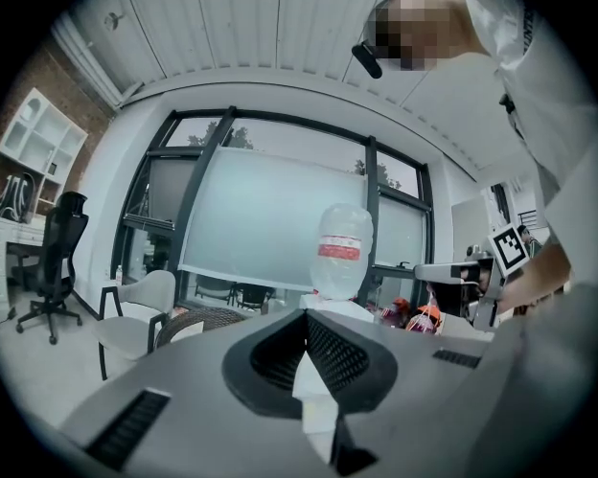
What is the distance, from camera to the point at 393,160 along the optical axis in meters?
1.522

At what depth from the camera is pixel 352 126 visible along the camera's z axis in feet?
4.408

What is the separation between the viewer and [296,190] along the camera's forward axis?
4.227 feet

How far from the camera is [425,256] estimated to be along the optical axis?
4.372 feet

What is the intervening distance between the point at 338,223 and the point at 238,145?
1402 mm

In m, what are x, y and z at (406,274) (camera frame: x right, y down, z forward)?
(1.109, 0.368, 1.258)

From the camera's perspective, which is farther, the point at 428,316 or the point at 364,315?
the point at 428,316

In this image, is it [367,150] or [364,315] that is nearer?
[364,315]

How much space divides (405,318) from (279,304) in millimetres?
1436

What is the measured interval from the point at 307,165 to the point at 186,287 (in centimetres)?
167.9

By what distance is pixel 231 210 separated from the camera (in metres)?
1.195

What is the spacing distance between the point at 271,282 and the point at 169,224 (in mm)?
1060

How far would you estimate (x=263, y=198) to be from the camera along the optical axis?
48.86 inches

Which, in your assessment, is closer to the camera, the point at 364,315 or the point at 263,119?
the point at 364,315

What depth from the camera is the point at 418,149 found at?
1327mm

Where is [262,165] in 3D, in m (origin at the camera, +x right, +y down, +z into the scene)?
(-0.356, -0.709, 1.280)

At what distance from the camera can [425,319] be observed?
3.336 feet

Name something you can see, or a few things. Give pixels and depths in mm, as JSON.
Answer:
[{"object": "bottle", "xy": [342, 247], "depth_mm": 608}]
